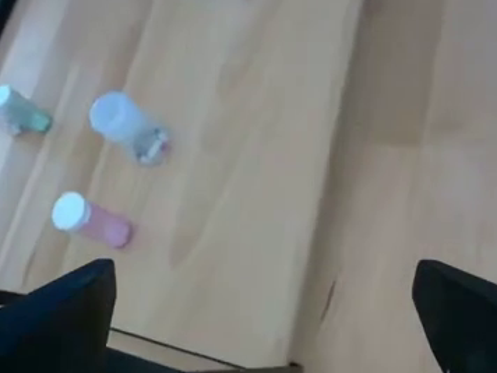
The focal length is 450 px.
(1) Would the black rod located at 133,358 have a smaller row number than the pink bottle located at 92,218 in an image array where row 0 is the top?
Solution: no
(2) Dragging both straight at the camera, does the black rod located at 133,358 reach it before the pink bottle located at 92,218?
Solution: yes
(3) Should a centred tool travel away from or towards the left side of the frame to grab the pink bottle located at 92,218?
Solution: towards
